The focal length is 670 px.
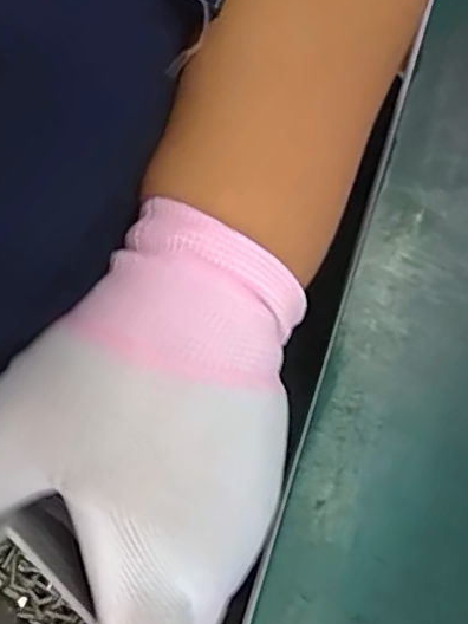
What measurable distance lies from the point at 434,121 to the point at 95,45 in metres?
0.25

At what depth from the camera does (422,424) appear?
34.5 cm

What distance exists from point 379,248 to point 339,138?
0.14m

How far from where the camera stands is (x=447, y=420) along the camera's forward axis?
1.136 ft

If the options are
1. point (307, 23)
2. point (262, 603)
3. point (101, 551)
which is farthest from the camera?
point (262, 603)

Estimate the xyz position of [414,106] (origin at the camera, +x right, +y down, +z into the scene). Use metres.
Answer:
(0.100, -0.113, 0.380)

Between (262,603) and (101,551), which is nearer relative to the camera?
(101,551)

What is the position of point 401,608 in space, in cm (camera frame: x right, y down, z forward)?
(8.1, 14.3, 32.2)

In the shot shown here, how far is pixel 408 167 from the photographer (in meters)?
0.37

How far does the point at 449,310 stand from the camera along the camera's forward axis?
36.1cm

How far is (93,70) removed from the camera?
182 millimetres

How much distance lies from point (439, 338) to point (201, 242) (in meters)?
0.20

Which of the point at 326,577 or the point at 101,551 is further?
the point at 326,577

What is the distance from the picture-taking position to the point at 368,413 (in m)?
0.34

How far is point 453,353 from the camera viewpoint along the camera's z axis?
0.35m

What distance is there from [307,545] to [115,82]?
235mm

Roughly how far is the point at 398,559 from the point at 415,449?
0.05 m

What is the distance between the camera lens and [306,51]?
0.23 metres

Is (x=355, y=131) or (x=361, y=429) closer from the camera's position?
(x=355, y=131)

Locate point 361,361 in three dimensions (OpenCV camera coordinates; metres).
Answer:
(0.066, 0.026, 0.349)

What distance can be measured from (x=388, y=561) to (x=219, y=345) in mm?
190

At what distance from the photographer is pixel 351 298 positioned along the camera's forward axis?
1.160 feet

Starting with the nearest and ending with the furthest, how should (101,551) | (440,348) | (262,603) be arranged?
(101,551) < (262,603) < (440,348)
